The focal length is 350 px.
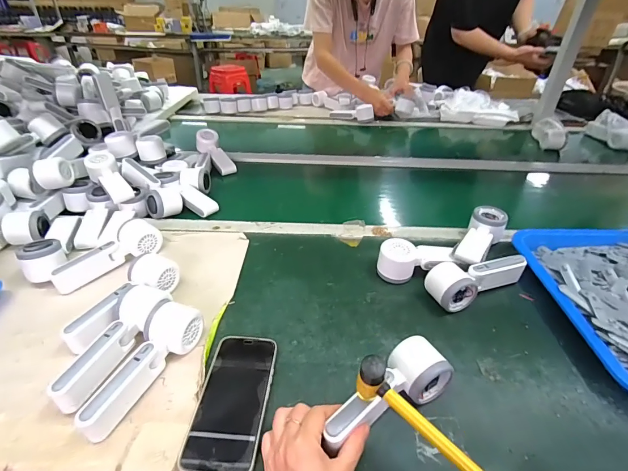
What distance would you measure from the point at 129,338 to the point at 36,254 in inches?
9.35

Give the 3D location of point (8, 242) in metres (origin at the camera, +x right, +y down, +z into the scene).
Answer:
(-0.547, 0.012, 0.619)

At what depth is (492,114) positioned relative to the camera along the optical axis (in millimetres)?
1261

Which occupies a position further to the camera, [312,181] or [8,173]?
[312,181]

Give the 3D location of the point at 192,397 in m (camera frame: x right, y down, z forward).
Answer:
(-0.142, 0.188, 0.408)

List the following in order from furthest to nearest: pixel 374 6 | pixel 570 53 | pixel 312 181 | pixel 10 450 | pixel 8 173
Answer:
pixel 312 181
pixel 374 6
pixel 570 53
pixel 8 173
pixel 10 450

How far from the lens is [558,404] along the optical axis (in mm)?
414

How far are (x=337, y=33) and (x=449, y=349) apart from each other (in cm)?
131.5

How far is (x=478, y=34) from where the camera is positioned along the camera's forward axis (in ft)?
5.16

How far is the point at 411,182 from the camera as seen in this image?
211.6 centimetres

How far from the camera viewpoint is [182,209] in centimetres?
72.9

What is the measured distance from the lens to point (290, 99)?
142.7 cm

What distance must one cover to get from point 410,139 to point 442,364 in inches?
42.49

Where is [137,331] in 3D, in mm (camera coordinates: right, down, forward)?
(-233, 127, 460)

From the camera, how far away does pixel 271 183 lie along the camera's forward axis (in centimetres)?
98.0

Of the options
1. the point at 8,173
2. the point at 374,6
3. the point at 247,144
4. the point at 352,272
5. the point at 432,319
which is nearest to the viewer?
the point at 432,319

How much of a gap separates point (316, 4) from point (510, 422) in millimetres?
1393

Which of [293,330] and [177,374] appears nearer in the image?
[177,374]

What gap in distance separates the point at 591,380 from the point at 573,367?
2.1 cm

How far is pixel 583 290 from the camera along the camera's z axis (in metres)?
0.51

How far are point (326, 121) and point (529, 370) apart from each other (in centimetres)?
107.6

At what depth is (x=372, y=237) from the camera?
2.196 feet

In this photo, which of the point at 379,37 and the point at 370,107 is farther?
the point at 379,37
